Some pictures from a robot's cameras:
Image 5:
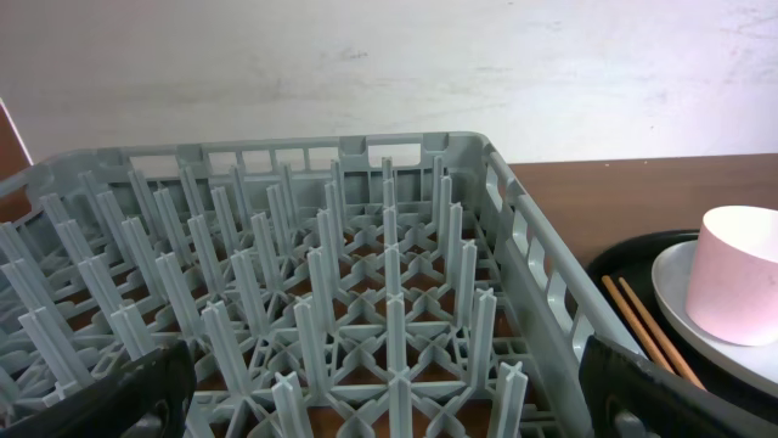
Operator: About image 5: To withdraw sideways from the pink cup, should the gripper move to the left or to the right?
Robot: Left.
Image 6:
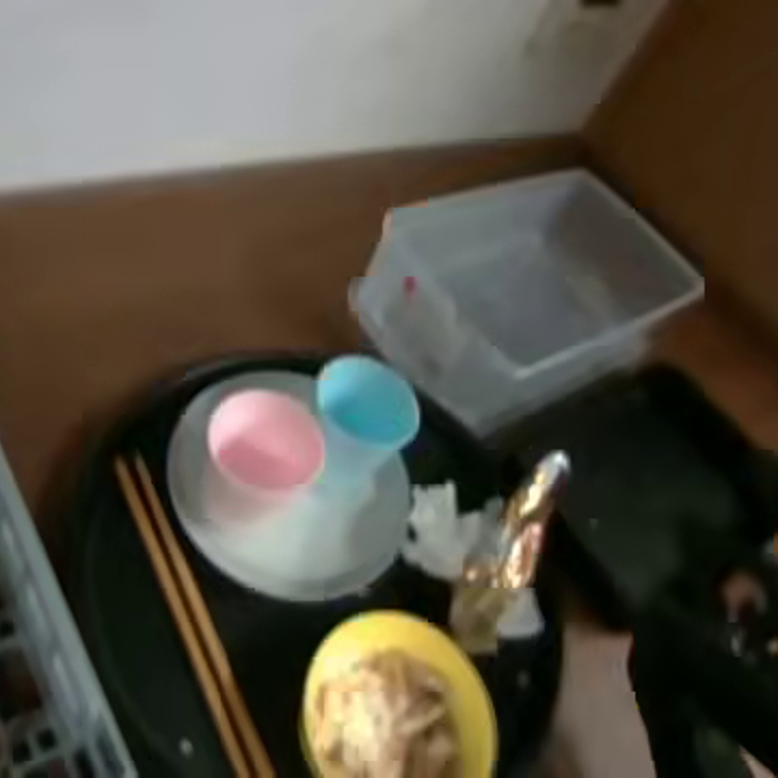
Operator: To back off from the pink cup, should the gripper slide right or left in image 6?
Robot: Right.
